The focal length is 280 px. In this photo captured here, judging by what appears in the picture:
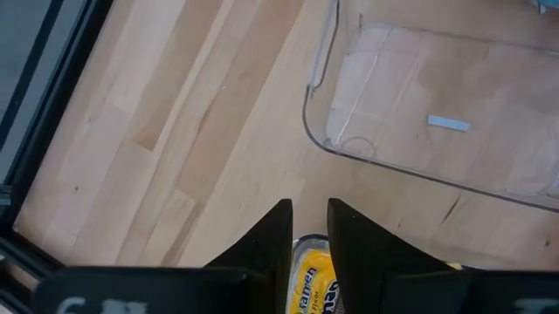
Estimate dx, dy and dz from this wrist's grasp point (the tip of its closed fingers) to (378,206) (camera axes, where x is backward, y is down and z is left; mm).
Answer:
(-190, 30, -92)

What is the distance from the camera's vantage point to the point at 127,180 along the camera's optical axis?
1.169 ft

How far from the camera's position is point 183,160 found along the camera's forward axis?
0.343 m

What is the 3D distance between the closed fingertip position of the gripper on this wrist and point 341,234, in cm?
2.7

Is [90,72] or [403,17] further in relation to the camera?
[90,72]

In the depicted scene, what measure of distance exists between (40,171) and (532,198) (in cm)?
58.5

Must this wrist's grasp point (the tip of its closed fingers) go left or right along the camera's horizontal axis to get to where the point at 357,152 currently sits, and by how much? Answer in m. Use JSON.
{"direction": "right", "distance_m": 0.072}

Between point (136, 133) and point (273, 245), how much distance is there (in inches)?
13.62

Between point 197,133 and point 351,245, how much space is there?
29.6cm

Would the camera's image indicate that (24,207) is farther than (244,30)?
Yes

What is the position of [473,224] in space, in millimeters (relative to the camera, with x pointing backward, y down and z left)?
(-282, 65, -193)

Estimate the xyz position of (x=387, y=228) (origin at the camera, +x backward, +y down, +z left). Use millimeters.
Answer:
(-297, 72, -111)

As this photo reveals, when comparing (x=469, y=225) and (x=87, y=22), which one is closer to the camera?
(x=469, y=225)

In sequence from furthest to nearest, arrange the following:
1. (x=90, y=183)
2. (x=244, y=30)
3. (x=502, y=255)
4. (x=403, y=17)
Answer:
(x=90, y=183) > (x=244, y=30) > (x=403, y=17) > (x=502, y=255)

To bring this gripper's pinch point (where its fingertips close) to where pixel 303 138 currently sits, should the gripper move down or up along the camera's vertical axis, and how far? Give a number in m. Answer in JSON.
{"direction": "up", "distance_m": 0.043}

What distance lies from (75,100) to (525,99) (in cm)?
52.9

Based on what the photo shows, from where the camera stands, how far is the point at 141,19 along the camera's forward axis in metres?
0.362

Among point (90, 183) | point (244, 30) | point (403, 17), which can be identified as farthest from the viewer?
point (90, 183)

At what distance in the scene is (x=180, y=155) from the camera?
34.5cm

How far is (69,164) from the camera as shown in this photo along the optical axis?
0.373 m

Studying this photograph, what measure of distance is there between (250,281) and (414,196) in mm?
296

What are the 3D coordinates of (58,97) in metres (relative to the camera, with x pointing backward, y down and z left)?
(-0.366, -0.082, 0.293)

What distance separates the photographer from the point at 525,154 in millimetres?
276

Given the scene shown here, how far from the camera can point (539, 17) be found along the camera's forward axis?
0.918 feet

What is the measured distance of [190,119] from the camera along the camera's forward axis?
0.344 meters

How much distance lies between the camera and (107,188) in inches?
14.22

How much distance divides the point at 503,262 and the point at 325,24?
1.011 feet
